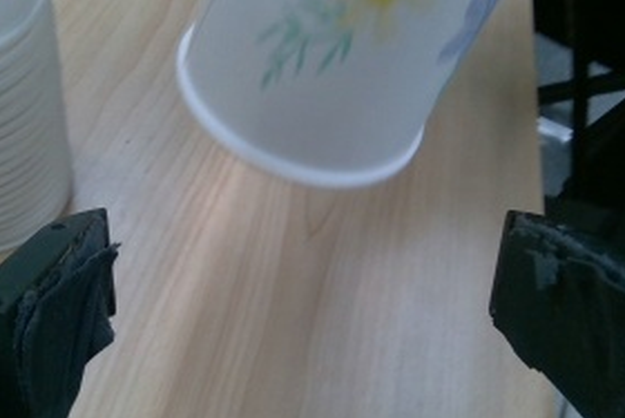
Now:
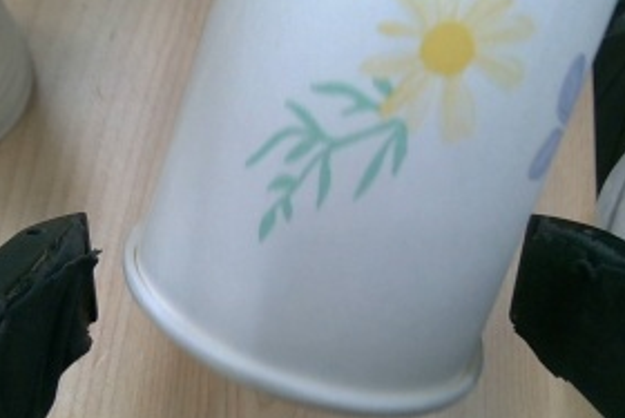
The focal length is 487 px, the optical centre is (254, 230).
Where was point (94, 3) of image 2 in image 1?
[137, 140]
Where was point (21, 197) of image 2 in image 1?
hidden
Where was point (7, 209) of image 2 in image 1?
hidden
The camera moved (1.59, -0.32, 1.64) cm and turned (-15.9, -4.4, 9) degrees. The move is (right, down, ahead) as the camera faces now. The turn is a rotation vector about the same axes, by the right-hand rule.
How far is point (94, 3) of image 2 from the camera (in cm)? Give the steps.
Same point in image 1: (137, 140)
Lens distortion: small
Corrected for the turn = (137, 140) rotated by (15.9, 4.4, -9) degrees = (143, 11)
Disparity in x = 143 − 94 = 49 px
Pixels from centre = 143 − 254 = -111 px
Depth = (focal length × move right − pixels from centre × move ahead) ÷ disparity = (487 × 1.59 − (-111) × 1.64) ÷ 49 = (774.33 − (-182.04)) ÷ 49 = 956.37 ÷ 49 = 19.5 cm
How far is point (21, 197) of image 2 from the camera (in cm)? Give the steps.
Same point in image 1: hidden, so can't triangulate
Depth ≈ 17.4 cm
